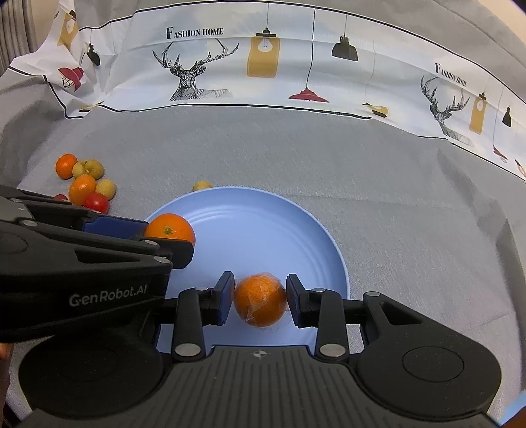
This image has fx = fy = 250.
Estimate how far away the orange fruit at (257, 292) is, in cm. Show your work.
Real size ≈ 3.1 cm
Endpoints: (251, 275), (270, 324)
Size in pixels = √((270 − 251)² + (324 − 275)²) = 53 px
Depth = focal length × real size / size in pixels = 250 × 3.1 / 53 = 14.6 cm
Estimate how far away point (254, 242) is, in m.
0.239
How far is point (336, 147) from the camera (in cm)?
35.2
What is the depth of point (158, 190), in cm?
28.2
